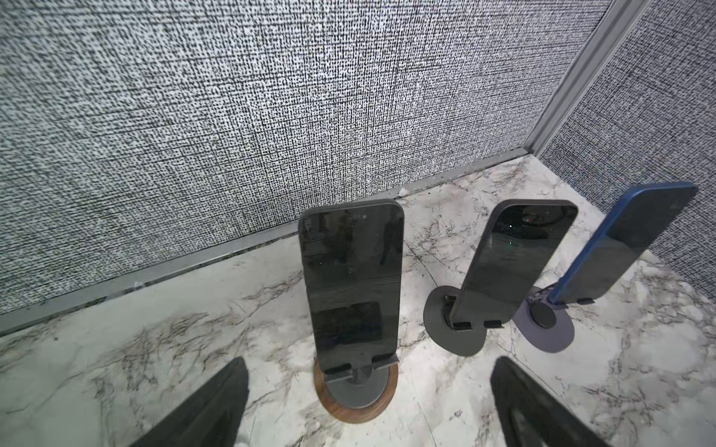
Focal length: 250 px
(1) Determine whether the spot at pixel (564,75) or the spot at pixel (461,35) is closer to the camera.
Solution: The spot at pixel (461,35).
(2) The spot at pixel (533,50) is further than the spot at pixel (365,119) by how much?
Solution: 5.5cm.
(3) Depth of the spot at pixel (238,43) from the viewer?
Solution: 23.8cm.
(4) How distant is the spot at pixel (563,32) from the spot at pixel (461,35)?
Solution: 22.4cm.
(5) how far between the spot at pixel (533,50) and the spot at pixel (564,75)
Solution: 13.7cm.
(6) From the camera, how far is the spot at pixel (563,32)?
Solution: 41.9cm.
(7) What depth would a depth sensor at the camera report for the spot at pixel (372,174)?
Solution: 44.0cm.
